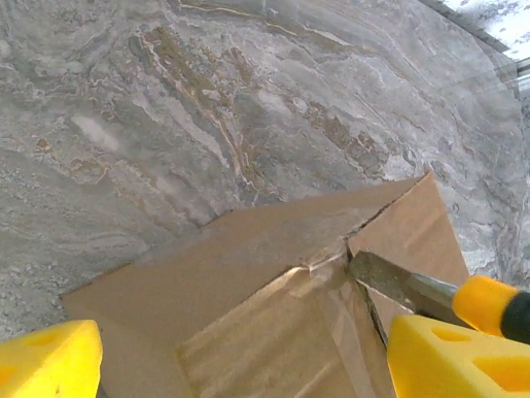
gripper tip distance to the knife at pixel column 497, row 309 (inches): 2.3
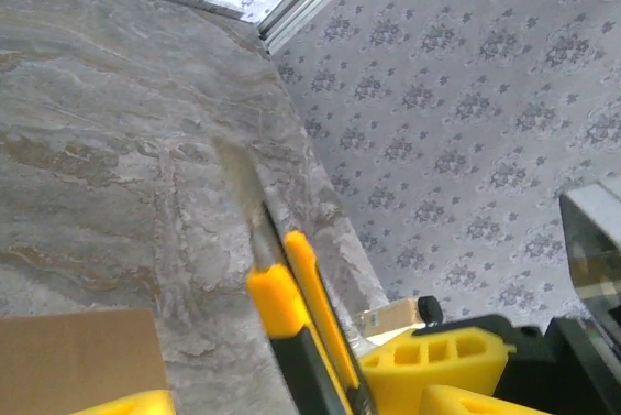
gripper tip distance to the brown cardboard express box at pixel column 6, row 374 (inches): 4.7
